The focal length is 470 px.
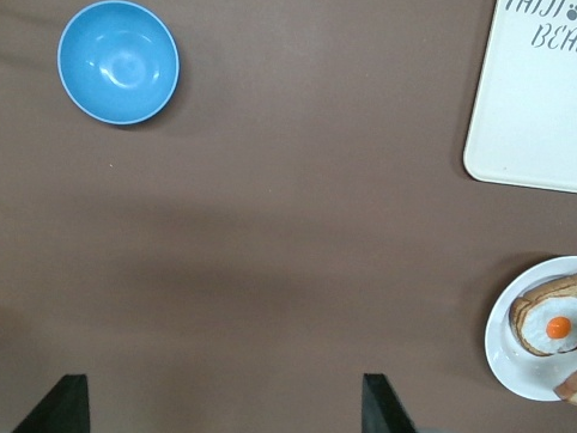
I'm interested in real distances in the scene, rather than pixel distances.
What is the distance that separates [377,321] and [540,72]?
1.297ft

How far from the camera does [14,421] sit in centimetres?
64.4

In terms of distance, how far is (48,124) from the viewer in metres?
0.556

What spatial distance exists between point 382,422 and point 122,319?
1.871 ft

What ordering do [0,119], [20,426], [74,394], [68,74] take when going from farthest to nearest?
1. [0,119]
2. [68,74]
3. [74,394]
4. [20,426]

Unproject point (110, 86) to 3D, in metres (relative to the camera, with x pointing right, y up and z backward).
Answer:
(-0.214, 0.156, -0.539)

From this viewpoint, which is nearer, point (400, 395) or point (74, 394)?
point (74, 394)

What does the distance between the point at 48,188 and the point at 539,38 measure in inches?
25.89

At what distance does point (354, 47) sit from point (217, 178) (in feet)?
0.787

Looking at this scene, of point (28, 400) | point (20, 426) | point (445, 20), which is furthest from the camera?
point (28, 400)

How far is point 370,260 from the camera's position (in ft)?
2.136

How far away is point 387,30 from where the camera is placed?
58.2 centimetres

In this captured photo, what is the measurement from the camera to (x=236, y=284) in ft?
2.084

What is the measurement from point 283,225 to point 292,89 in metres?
0.178

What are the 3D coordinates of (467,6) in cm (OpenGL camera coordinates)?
(22.3, 26.3, -58.8)

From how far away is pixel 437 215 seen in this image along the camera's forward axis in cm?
64.8

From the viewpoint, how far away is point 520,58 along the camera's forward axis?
2.000 ft

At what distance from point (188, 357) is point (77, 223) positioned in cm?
24.2

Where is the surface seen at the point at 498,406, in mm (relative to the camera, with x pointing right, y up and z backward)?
(320, -290, -732)

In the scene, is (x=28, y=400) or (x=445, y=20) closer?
(x=445, y=20)

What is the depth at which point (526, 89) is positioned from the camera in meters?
0.620

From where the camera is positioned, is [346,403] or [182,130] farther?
[346,403]

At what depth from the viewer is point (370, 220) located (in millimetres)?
637
